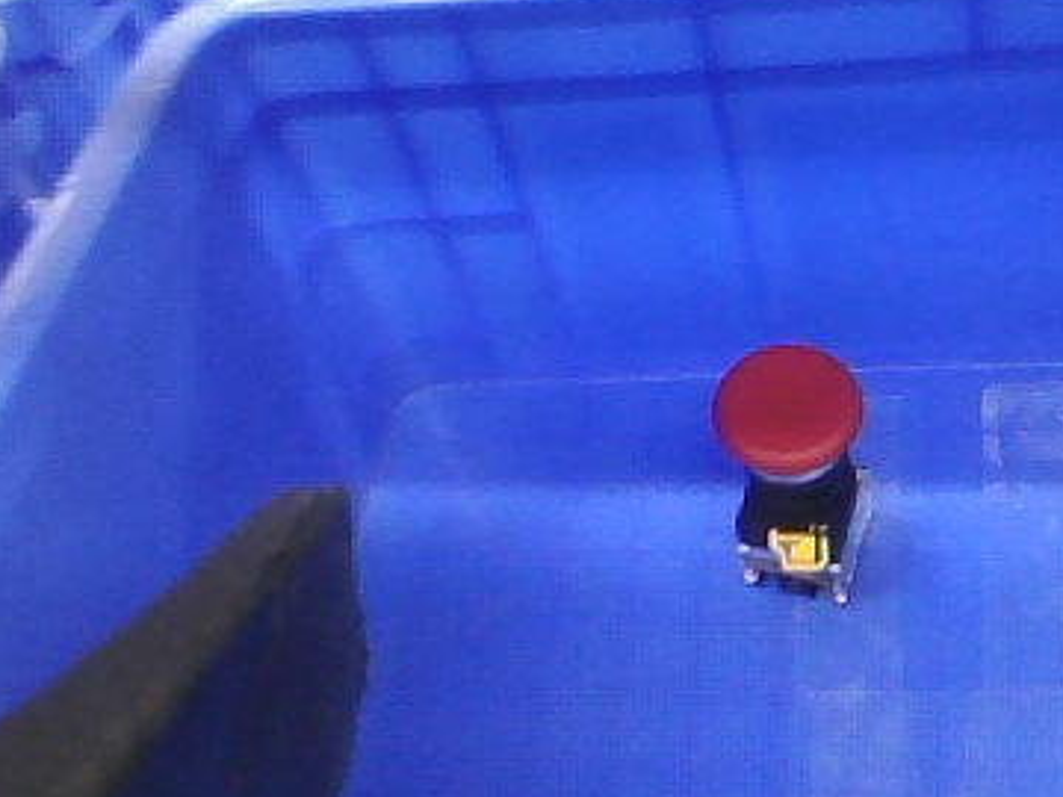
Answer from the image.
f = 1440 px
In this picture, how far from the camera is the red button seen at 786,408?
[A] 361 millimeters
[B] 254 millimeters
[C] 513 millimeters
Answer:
[A] 361 millimeters
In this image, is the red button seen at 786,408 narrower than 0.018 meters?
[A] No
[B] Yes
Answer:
[A] No
